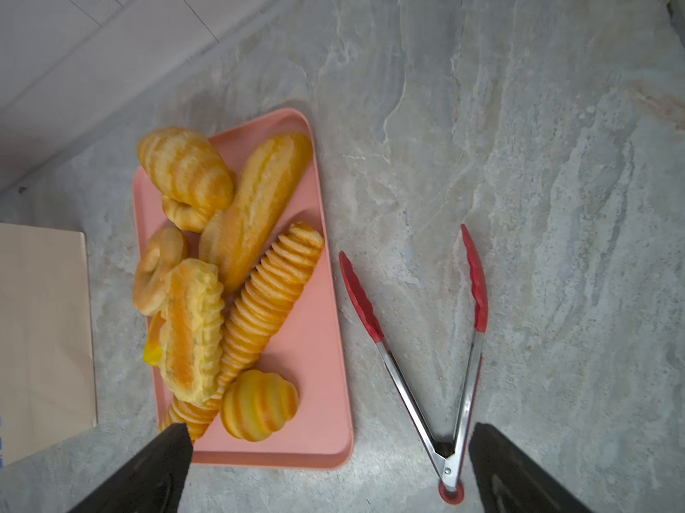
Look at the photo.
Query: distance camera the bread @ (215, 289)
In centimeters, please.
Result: 28.7 cm
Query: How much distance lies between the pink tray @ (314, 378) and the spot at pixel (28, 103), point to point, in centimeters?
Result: 50.5 cm
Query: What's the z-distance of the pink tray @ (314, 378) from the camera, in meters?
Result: 0.321 m
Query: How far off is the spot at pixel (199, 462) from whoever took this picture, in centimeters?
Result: 34.8 cm
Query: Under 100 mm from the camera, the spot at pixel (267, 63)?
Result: no
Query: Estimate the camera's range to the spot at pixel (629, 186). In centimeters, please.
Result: 25.9 cm
